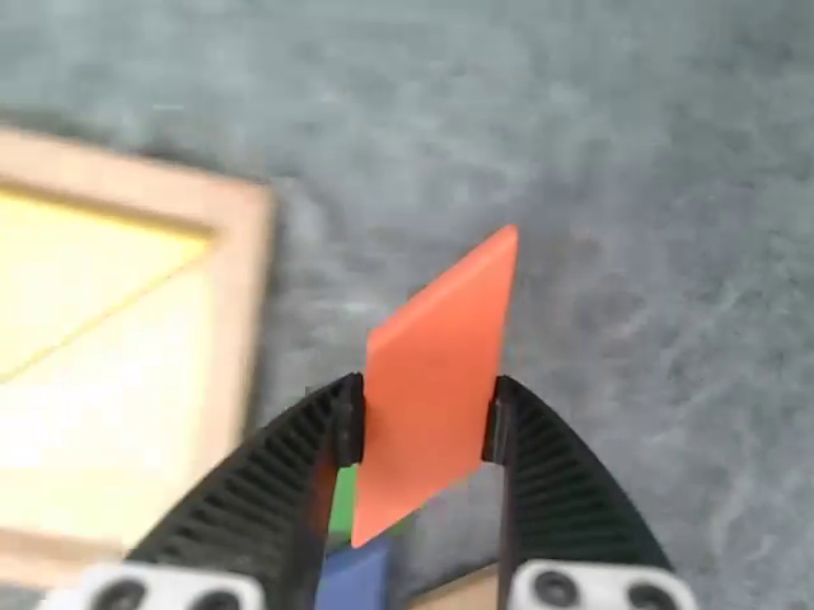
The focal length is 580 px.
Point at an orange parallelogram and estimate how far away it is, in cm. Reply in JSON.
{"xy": [434, 356], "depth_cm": 11.6}
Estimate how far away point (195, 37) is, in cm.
13.2
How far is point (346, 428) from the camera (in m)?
0.11
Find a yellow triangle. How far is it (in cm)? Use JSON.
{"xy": [74, 261], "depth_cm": 13.8}
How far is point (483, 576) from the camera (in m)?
0.17
